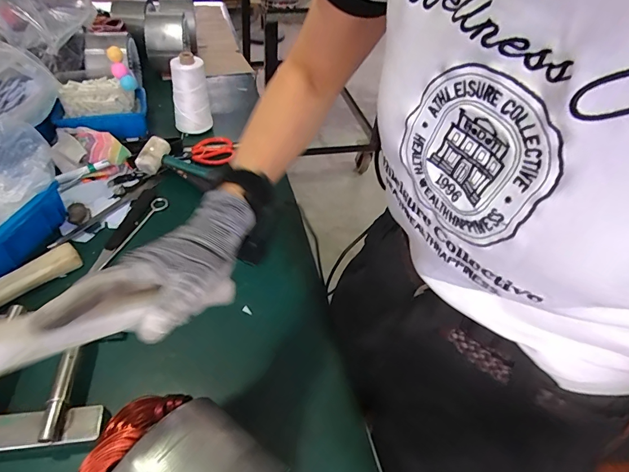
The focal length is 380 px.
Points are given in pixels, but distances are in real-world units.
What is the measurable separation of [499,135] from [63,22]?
0.94m

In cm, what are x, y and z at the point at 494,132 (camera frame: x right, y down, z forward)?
(8.7, -5.1, 19.5)

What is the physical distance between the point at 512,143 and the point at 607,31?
5.2 centimetres

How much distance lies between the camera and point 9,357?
0.644 ft

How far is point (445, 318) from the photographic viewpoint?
33.9cm

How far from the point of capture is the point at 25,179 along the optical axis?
53.7cm

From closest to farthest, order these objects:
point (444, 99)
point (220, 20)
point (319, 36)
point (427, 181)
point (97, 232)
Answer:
point (444, 99), point (427, 181), point (319, 36), point (97, 232), point (220, 20)

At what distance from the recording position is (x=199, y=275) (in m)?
0.27

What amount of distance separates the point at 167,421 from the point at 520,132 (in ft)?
1.06

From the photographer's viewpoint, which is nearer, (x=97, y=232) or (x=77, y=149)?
(x=97, y=232)

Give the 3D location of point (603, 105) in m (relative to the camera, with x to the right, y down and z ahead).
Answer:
(0.109, -0.050, 0.156)

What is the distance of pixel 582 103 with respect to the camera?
0.525 ft

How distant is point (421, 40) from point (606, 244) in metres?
0.14

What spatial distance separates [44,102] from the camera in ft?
2.20

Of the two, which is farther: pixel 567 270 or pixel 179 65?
pixel 179 65

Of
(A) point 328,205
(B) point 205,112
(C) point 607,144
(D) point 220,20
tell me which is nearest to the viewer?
(C) point 607,144

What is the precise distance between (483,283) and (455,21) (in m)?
0.15

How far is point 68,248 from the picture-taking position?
570 millimetres

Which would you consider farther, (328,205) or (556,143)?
(328,205)

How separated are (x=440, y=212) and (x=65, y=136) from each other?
79.3 cm

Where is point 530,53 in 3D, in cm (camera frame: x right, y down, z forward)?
(9.2, -7.9, 17.3)

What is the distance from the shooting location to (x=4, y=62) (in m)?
0.64

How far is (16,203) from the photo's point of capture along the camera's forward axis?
0.53m
